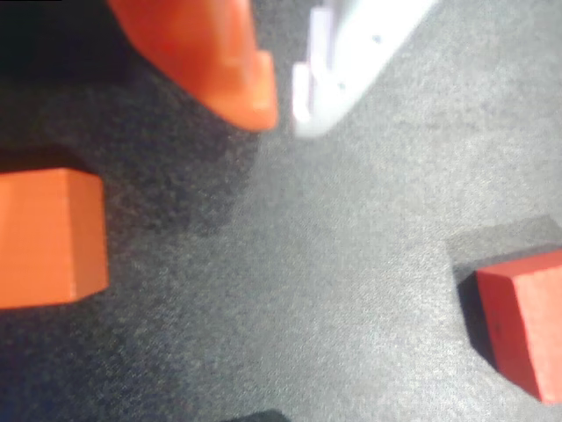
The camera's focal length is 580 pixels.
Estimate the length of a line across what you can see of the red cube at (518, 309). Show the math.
Actual span ≈ 3.2 cm
Edge pixels: (518, 259), (518, 385)
Span in pixels = 385 − 259 = 126 px
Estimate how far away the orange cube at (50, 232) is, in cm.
12.8
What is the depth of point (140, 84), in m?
0.157
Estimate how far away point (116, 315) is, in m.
0.153
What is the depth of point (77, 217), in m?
0.133
